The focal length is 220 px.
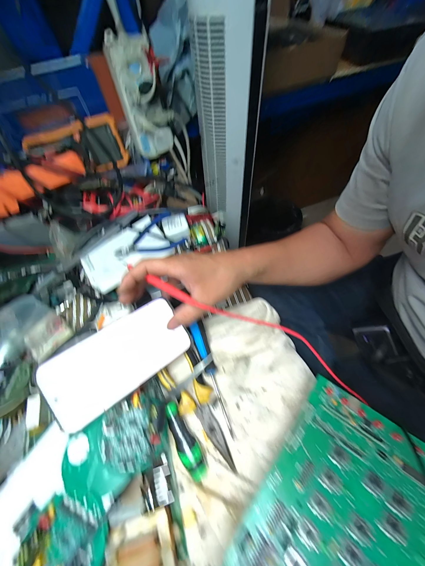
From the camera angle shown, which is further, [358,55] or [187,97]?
[358,55]

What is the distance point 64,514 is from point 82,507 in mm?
16

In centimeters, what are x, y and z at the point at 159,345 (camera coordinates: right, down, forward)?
(-6.7, 7.9, 27.9)

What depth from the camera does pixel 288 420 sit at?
265 millimetres

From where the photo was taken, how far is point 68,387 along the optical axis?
0.773 feet

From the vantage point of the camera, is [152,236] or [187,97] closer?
[152,236]

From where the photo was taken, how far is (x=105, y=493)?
8.19 inches

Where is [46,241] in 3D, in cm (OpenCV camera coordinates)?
(-28.2, -7.1, 37.2)

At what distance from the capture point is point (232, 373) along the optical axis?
0.29m

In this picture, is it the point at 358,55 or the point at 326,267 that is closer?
the point at 326,267

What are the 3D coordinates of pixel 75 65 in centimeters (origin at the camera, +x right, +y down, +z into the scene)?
(-22.3, -35.4, 35.5)

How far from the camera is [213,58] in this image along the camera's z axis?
418 mm

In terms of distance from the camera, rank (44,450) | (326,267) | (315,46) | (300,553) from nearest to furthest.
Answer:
(300,553), (44,450), (326,267), (315,46)

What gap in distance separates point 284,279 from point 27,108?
20.36 inches

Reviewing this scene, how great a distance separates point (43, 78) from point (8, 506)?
556mm

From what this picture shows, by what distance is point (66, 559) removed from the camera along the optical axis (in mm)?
184

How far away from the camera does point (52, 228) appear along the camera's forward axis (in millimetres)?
351

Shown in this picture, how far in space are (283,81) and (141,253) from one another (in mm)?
648

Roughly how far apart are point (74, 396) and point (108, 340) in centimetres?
6.4

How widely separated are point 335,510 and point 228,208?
0.67 metres

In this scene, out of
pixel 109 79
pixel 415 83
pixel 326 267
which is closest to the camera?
pixel 415 83

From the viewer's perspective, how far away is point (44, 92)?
1.180 feet

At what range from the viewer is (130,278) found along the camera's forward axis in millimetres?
249
